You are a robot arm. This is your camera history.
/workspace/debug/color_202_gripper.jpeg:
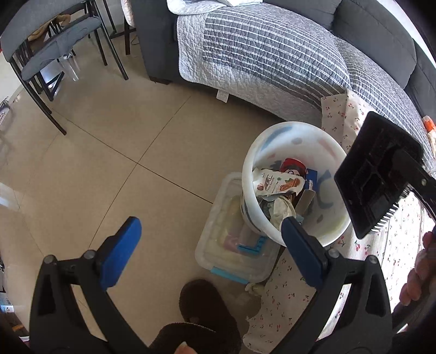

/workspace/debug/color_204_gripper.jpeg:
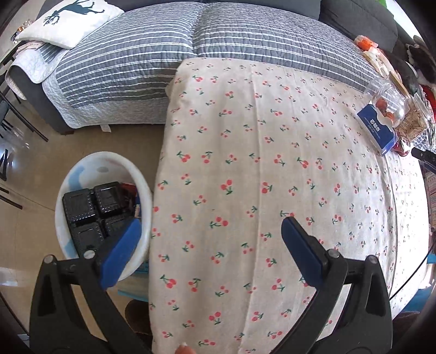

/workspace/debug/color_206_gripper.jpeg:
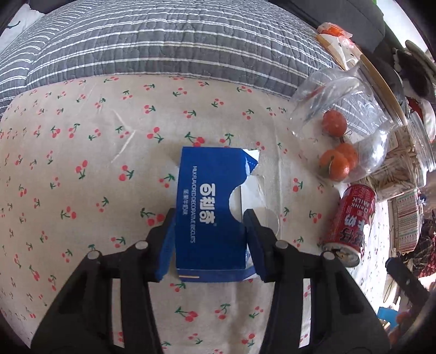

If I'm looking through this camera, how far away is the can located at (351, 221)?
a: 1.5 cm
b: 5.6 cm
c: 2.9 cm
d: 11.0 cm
d
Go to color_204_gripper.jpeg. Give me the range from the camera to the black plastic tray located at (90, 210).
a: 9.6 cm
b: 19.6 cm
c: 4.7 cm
b
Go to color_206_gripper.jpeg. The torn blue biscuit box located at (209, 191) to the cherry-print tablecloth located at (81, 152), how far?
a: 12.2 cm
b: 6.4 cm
a
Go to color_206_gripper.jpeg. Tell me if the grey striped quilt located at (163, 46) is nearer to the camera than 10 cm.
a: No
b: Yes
a
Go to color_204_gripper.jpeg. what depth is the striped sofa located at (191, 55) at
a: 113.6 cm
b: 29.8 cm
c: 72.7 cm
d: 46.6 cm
b
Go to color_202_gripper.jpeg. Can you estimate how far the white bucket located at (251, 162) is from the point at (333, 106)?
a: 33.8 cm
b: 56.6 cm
a
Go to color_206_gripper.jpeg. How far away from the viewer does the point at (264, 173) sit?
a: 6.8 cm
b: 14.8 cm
b
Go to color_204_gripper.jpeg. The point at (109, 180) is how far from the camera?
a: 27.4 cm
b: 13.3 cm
a
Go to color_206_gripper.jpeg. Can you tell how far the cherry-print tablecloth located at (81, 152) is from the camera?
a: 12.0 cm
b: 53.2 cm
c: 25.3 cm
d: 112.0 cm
a
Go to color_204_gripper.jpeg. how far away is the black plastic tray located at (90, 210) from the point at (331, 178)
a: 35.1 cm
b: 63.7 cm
a
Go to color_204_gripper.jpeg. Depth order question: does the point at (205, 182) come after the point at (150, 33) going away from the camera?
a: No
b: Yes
a
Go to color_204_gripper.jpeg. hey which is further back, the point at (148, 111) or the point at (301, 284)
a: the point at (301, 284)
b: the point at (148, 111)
b
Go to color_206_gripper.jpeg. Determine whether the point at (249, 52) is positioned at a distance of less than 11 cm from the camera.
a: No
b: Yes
a
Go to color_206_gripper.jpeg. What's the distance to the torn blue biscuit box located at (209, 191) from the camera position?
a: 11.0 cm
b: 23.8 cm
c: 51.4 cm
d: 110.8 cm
a
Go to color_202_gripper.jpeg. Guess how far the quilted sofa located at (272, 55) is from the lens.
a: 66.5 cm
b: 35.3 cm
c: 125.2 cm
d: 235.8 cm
b
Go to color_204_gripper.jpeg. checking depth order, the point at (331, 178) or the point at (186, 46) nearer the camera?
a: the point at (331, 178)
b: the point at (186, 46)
a
